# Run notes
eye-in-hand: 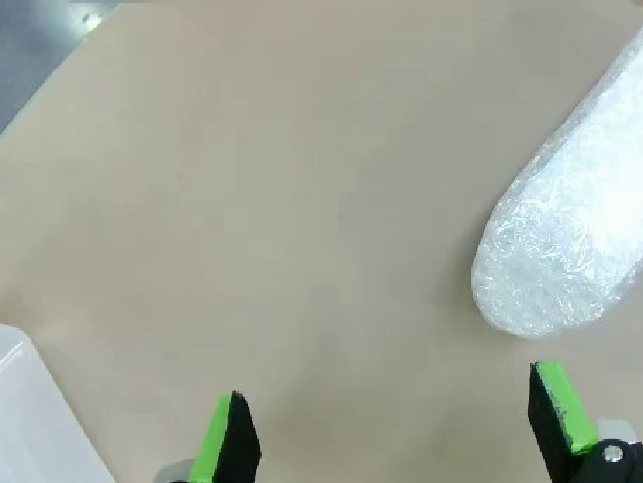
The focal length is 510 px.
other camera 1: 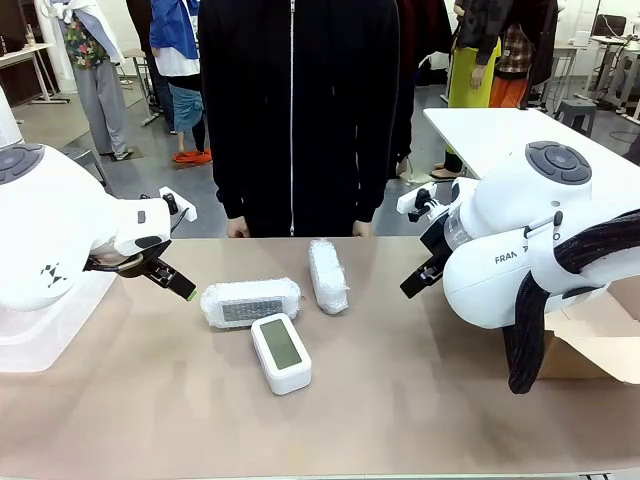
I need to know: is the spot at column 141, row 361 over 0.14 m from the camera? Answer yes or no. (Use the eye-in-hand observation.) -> Yes.
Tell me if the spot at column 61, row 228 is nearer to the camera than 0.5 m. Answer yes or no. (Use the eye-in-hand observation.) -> Yes.
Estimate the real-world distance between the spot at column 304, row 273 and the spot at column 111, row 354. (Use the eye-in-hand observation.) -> 0.130 m
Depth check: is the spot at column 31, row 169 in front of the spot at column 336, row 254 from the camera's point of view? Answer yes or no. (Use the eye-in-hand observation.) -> No.
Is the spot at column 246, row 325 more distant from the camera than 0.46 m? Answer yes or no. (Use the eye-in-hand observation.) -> No.
